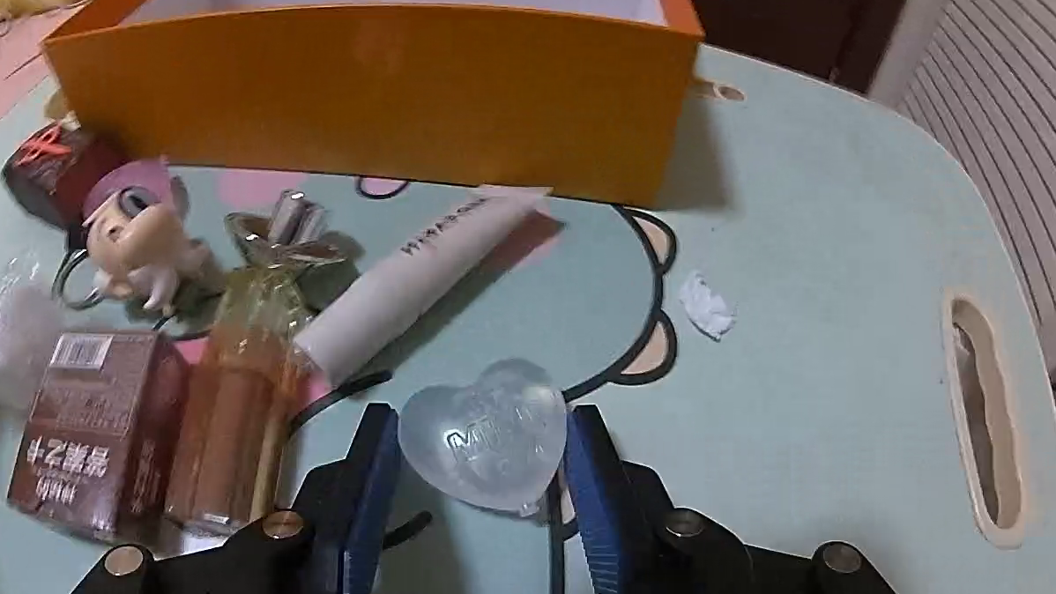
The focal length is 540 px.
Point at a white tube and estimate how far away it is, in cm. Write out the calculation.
Pixel: (427, 281)
Edge pixels: (397, 248), (442, 298)
Size in the image = sqrt((442 - 397)^2 + (298 - 248)^2) = 67 px
Actual size: about 1.8 cm
Depth = focal length * actual size / size in the image = 540 * 1.8 / 67 = 14.5 cm
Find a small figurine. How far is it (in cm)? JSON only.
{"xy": [137, 233], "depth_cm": 13.1}
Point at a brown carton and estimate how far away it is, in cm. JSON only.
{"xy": [92, 426], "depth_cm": 10.6}
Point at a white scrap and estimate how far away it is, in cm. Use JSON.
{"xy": [705, 303], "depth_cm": 15.1}
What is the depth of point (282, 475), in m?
0.121
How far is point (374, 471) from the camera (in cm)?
9.4
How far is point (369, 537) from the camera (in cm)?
8.4
